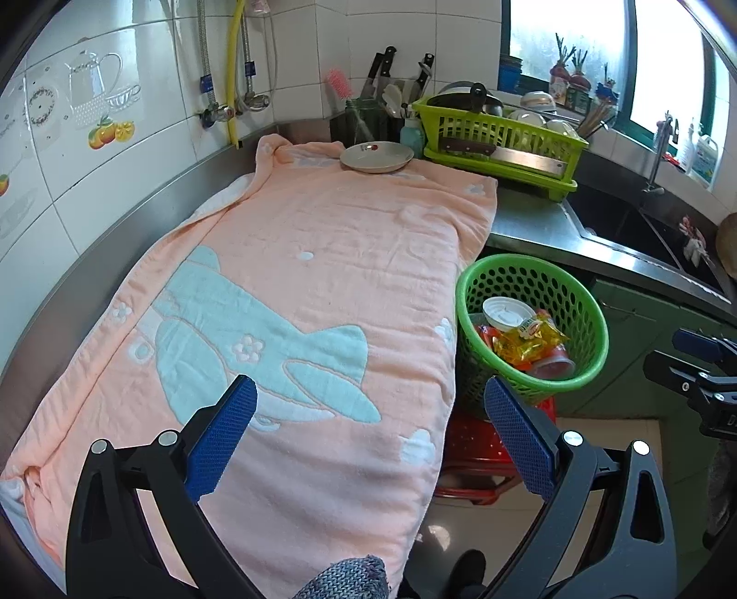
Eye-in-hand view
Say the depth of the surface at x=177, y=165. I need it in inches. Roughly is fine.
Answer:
The surface at x=177, y=165 sits about 17 inches away.
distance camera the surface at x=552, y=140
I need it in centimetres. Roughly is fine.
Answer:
Close to 47 centimetres.
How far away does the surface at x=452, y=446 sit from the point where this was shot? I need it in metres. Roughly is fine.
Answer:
Looks like 0.48 metres.
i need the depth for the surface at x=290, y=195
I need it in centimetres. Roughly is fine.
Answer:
The surface at x=290, y=195 sits about 56 centimetres away.
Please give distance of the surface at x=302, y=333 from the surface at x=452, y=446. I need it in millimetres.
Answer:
It comes to 377 millimetres.
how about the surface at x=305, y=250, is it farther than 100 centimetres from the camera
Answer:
No
